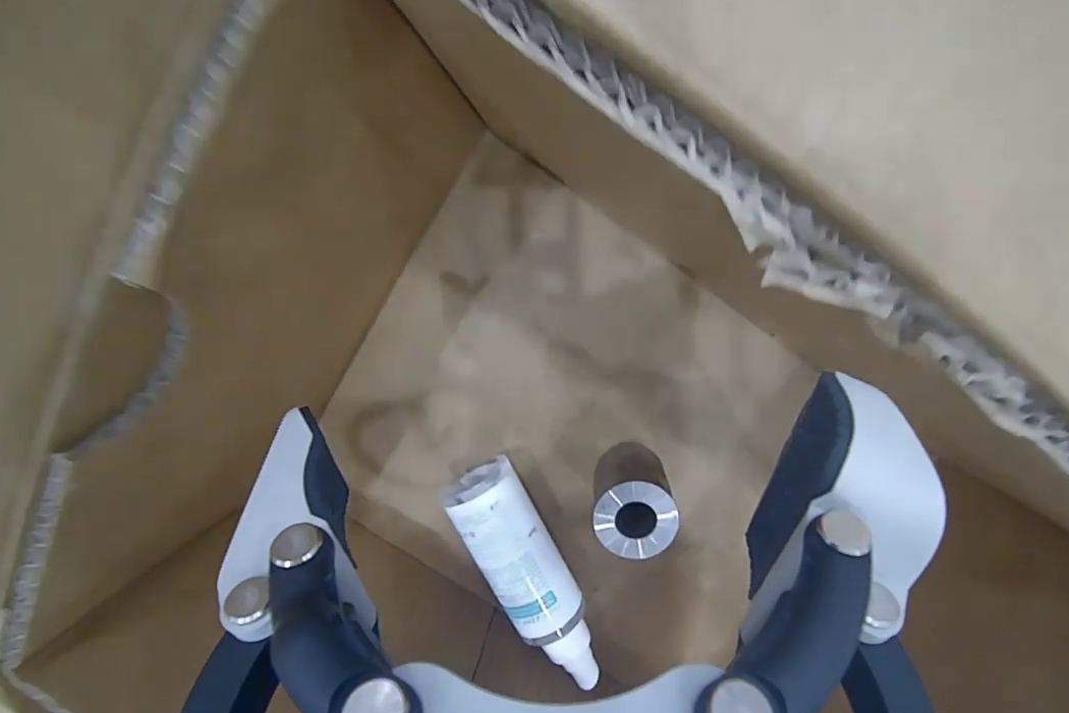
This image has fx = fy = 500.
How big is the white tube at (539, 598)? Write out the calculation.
Physical size ≈ 13.7 cm
Edges: (469, 472), (590, 689)
Size in the image = √((590 − 469)² + (689 − 472)²) = 248 px
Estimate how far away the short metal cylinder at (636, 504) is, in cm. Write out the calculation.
Physical size ≈ 5.7 cm
Edges: (636, 443), (636, 558)
Size in the image = 558 − 443 = 115 px
Depth = focal length × physical size / size in the image = 500 × 5.7 / 115 = 24.8 cm
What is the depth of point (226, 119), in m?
0.102
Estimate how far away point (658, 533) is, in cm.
23.1
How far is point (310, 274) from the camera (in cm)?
17.3
